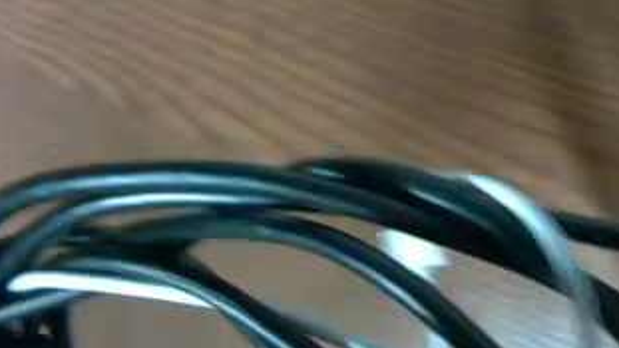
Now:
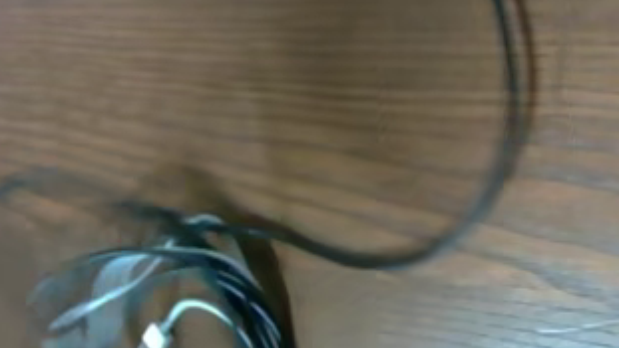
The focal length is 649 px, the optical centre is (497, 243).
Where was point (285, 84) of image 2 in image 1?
[531, 63]
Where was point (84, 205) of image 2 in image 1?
[262, 129]
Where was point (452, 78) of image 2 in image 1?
out of view
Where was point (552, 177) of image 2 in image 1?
out of view
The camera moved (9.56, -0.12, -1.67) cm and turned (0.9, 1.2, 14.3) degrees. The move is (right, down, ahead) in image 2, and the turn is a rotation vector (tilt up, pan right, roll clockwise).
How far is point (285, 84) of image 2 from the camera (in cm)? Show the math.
In image 1: (531, 63)
Lens distortion: small
Corrected for the turn = (531, 63) rotated by (-0.9, -1.2, -14.3) degrees = (473, 73)
Shift in x = 473 - 285 = 188 px
Pixels from centre = 473 - 497 = -24 px
Depth = (focal length × move right - pixels from centre × move ahead) / shift = (649 × 9.56 - (-24) × (-1.67)) / 188 = (6204.44 - 40.08) / 188 = 6164.36 / 188 = 32.8 cm
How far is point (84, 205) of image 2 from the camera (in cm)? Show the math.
In image 1: (262, 129)
Lens distortion: small
Corrected for the turn = (262, 129) rotated by (-0.9, -1.2, -14.3) degrees = (227, 202)
Shift in x = 227 - 84 = 143 px
Pixels from centre = 227 - 497 = -270 px
Depth = (focal length × move right - pixels from centre × move ahead) / shift = (649 × 9.56 - (-270) × (-1.67)) / 143 = (6204.44 - 450.9) / 143 = 5753.54 / 143 = 40.2 cm
